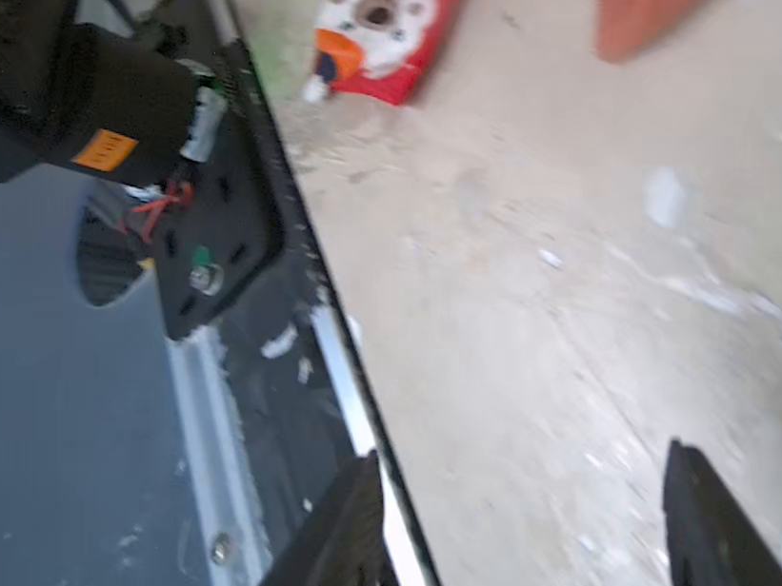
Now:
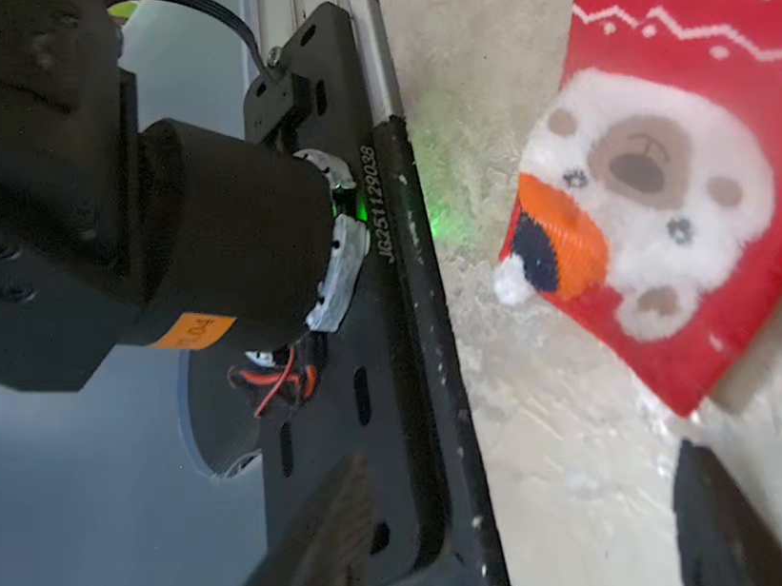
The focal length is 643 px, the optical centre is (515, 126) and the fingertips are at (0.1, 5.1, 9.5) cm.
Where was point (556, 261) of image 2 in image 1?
[337, 67]
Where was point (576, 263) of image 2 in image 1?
[347, 64]
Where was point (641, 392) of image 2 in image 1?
[383, 116]
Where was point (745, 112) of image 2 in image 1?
out of view
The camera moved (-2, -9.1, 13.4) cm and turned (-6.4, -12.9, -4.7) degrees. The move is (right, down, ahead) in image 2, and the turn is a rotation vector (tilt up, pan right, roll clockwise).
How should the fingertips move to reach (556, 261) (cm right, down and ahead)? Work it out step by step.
In image 1: (337, 67)
Lens distortion: small
Without the rotation = (337, 67) rotated by (6.4, 12.9, 4.7) degrees = (493, -12)
Disparity in y = -12 − 261 = -273 px
Pixels from centre = -12 − 126 = -138 px
Depth = (focal length × move down − pixels from centre × move ahead) / disparity = (643 × (-9.1) − (-138) × 13.4) / (-273) = (-5851.3 − (-1849.2)) / (-273) = -4002.1 / (-273) = 14.7 cm
Right of the camera ≈ 0.9 cm
Down from the camera ≈ 2.9 cm
Offset = (right, down, depth) − fingertips = (0.9, 2.9, 14.7) − (0.1, 5.1, 9.5) = (0.8, -2.2, 5.2) cm
Between the fingers? no
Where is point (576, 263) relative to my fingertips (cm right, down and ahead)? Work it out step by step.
In image 1: (347, 64)
Lens distortion: small
Without the rotation = (347, 64) rotated by (6.4, 12.9, 4.7) degrees = (502, -14)
Disparity in y = -14 − 263 = -277 px
Pixels from centre = -14 − 126 = -140 px
Depth = (focal length × move down − pixels from centre × move ahead) / disparity = (643 × (-9.1) − (-140) × 13.4) / (-277) = (-5851.3 − (-1876)) / (-277) = -3975.3 / (-277) = 14.4 cm
Right of the camera ≈ 1.4 cm
Down from the camera ≈ 2.9 cm
Offset = (right, down, depth) − fingertips = (1.4, 2.9, 14.4) − (0.1, 5.1, 9.5) = (1.3, -2.2, 4.9) cm
Between the fingers? no
